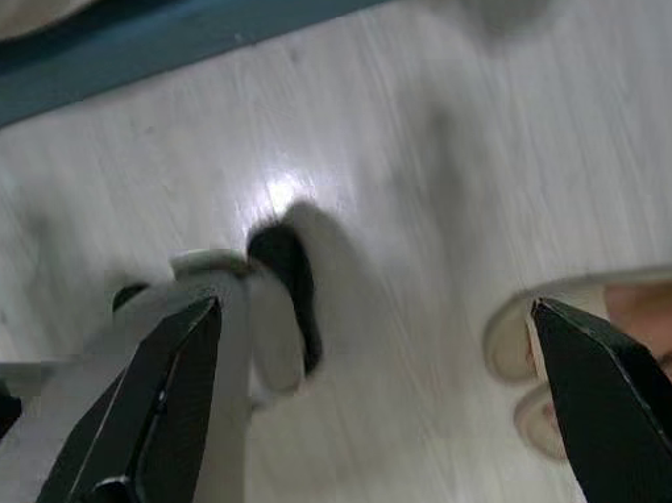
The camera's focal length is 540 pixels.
depth of the pale floor at (442, 196) ... 61.9 centimeters
the pale floor at (442, 196) to the surface at (195, 441) dist ... 55.6 centimeters
nearer of the surface at (280, 136) and the surface at (629, 411) ... the surface at (629, 411)
nearest pick (the pale slipper at (511, 340), the surface at (589, 328)) ... the surface at (589, 328)
